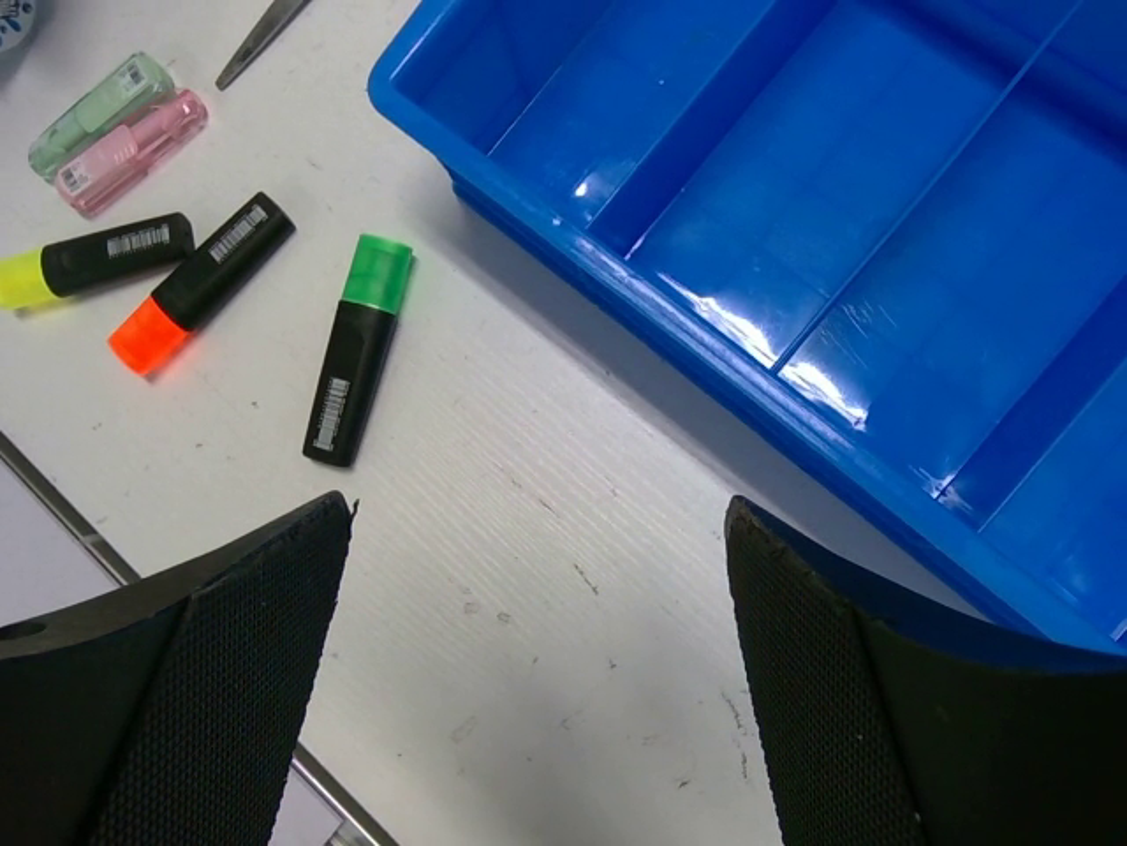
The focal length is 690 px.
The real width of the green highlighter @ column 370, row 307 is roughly 27 millimeters.
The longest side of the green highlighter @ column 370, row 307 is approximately 104 millimeters.
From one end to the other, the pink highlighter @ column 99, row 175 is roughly 85 millimeters.
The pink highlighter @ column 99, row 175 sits 340 millimeters from the camera.
